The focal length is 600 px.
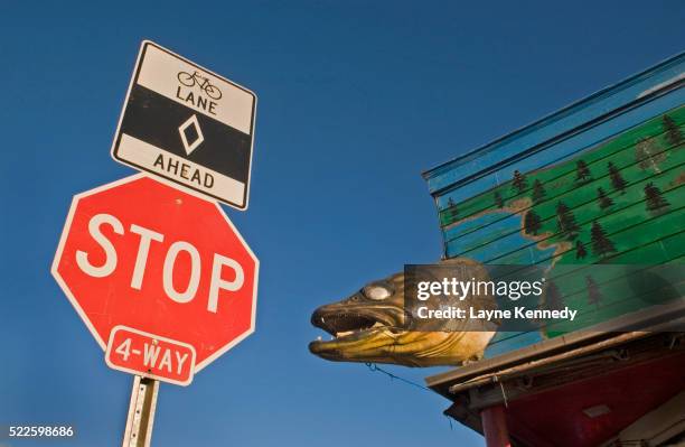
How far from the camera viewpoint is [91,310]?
2.54 m

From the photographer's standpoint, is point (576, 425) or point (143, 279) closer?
point (143, 279)

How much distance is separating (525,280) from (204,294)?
8.27 meters

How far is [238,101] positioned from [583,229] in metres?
7.84

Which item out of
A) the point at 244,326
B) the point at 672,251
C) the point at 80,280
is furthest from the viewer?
the point at 672,251

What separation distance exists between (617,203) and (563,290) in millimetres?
1733

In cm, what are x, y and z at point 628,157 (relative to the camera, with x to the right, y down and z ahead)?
(488, -113, 1022)

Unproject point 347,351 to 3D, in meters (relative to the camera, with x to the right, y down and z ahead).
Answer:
(0.09, 2.28, 10.70)

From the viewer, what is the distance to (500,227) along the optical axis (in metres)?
11.0

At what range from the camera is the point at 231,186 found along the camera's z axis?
3.53 m

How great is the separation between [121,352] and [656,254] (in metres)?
8.79

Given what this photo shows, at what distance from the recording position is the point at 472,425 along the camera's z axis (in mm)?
10422

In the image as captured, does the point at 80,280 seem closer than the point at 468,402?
Yes

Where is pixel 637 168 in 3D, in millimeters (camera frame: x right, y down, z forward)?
(4939, -918, 10031)

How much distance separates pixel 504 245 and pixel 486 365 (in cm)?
237

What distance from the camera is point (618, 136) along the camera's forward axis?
1056 cm

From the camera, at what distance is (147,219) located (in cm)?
298

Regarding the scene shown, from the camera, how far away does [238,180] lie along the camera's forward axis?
142 inches

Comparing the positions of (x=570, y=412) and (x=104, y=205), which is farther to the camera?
(x=570, y=412)

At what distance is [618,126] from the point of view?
35.0 ft

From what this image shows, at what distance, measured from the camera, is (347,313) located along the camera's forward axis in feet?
36.3

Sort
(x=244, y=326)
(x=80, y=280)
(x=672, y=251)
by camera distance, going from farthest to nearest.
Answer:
(x=672, y=251) → (x=244, y=326) → (x=80, y=280)

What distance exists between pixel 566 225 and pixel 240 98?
25.8 feet
